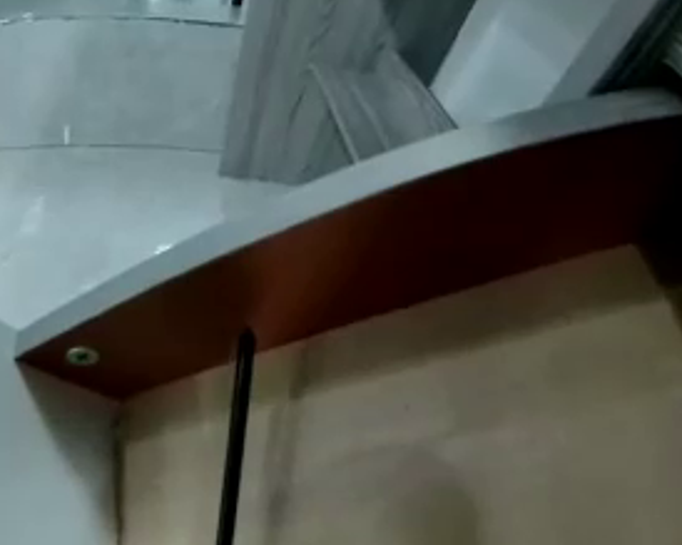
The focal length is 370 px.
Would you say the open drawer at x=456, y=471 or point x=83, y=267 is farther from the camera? Point x=83, y=267
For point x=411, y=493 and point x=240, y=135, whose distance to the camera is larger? Point x=240, y=135
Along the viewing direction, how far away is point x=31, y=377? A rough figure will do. 10 centimeters
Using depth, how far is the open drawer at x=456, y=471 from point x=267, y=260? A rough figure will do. 8 centimeters
